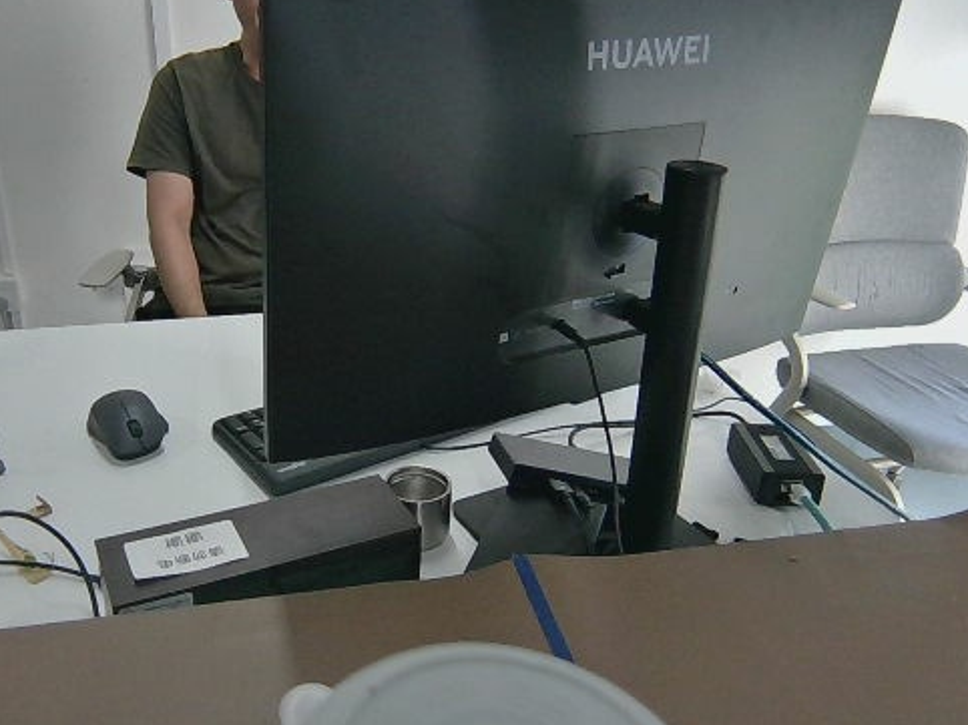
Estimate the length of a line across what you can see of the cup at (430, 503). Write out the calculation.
Actual span ≈ 6.6 cm
Endpoints: (410, 466), (447, 535)
Span in pixels = √((447 − 410)² + (535 − 466)²) = 78 px
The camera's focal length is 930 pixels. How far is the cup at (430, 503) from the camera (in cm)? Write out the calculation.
Distance = focal length × actual span / span in pixels = 930 × 6.6 / 78 = 78.7 cm
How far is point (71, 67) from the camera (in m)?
2.164
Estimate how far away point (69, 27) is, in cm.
212.7
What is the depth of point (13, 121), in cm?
219.2
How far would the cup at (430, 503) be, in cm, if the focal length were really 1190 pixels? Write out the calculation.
Distance = focal length × actual span / span in pixels = 1190 × 6.6 / 78 = 100.7 cm
